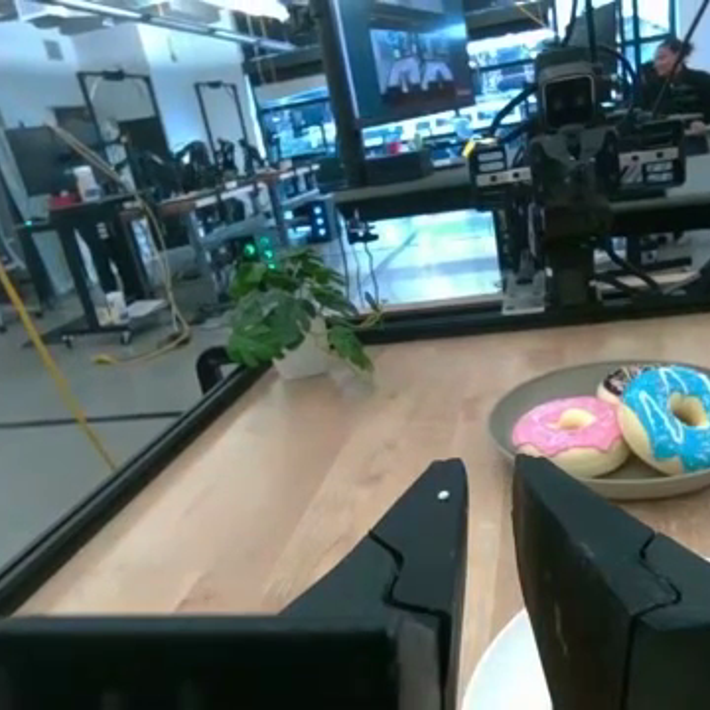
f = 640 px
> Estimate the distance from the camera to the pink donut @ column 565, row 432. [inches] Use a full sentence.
From where the picture was taken, the pink donut @ column 565, row 432 is about 17.2in away.
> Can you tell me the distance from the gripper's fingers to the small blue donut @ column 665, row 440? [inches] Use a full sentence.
The separation between the fingertips and the small blue donut @ column 665, row 440 measures 12.4in.
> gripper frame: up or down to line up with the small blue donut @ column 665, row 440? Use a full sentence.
For pointing at the small blue donut @ column 665, row 440, the required vertical shift in the gripper frame is down.
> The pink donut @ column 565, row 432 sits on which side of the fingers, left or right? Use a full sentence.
Aligning the TCP with the pink donut @ column 565, row 432 requires a shift to the right.
